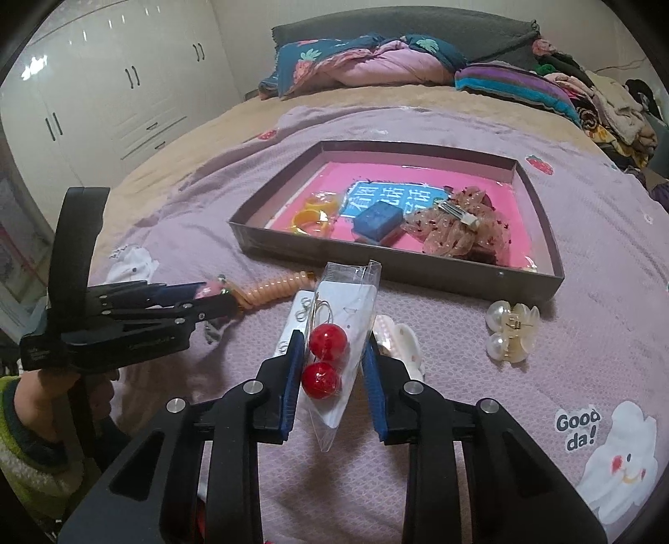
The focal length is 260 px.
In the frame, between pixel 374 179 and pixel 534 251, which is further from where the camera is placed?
pixel 374 179

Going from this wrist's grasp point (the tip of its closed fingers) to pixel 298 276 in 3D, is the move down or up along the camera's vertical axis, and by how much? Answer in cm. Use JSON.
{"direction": "up", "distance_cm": 3.5}

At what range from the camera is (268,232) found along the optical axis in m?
0.220

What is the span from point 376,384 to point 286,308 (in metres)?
0.138

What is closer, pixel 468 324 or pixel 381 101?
pixel 468 324

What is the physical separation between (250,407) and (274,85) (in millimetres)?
1654

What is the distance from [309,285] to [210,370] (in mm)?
108

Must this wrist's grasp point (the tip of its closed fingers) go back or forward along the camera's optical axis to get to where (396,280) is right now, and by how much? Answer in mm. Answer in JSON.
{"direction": "forward", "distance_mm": 74}

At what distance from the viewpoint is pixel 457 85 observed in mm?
799

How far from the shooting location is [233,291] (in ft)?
0.684

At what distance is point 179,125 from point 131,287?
2.440 metres

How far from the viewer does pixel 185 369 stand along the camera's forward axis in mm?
180

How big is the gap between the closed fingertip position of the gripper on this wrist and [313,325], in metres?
0.016

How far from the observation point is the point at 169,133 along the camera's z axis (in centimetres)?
170.4

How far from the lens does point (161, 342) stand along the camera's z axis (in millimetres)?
121

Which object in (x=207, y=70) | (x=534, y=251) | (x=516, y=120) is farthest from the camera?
(x=207, y=70)

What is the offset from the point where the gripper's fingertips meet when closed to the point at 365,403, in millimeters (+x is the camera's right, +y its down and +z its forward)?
(20, 44, 18)

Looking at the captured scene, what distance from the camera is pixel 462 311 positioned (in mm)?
176

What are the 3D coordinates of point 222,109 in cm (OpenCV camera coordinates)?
(-116.2, -175.5, 212.0)

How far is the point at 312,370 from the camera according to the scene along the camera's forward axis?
0.106 m

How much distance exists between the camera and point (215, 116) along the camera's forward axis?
6.807ft

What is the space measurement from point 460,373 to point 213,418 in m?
0.149

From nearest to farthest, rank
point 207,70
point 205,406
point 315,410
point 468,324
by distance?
point 205,406 < point 315,410 < point 468,324 < point 207,70

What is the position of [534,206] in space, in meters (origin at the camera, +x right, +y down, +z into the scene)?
(0.218, -0.073, 0.206)

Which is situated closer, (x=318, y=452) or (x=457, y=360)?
(x=318, y=452)

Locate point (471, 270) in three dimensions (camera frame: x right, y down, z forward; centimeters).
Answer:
(9.8, -0.3, 16.2)

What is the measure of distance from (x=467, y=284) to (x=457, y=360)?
5.7cm
